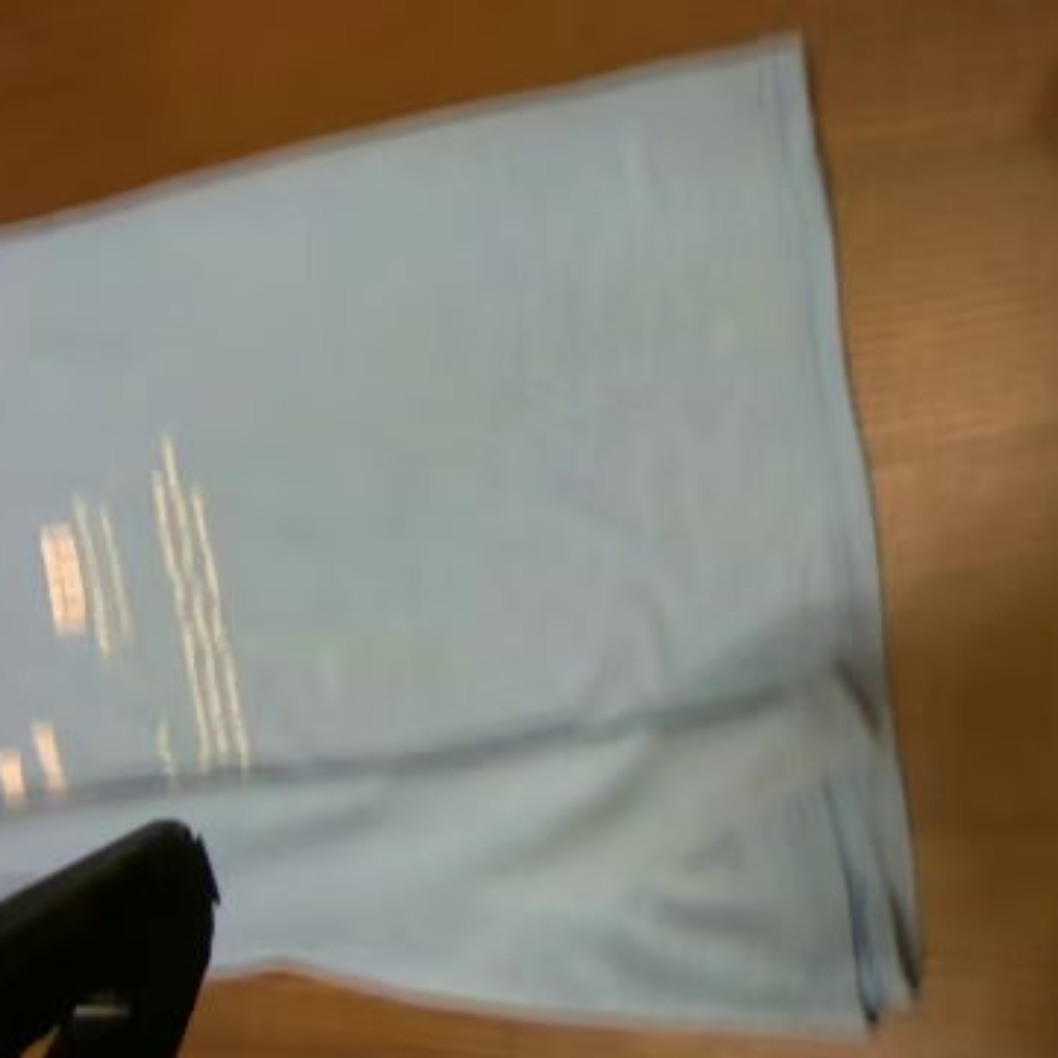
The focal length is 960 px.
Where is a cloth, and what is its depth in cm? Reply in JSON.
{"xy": [301, 512], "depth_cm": 35.5}
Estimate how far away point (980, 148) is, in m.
0.289
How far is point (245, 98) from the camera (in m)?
0.368
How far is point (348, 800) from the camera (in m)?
0.347
